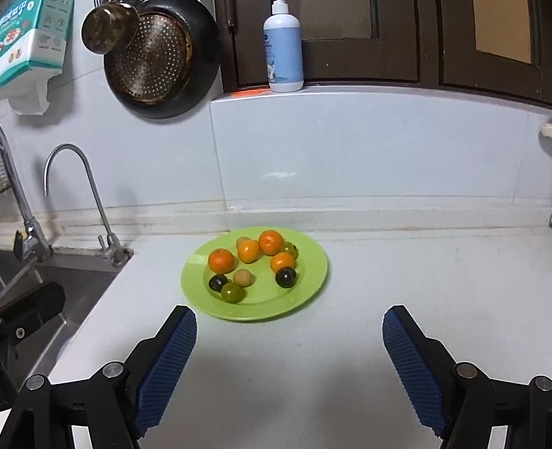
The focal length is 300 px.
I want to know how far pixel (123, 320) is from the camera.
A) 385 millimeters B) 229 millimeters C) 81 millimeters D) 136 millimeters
A
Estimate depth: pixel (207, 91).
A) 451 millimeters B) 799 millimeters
A
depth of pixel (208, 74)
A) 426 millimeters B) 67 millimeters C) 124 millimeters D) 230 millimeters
A
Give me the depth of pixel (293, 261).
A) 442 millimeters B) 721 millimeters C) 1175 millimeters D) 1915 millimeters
A
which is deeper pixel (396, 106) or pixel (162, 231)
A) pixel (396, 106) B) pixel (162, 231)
B
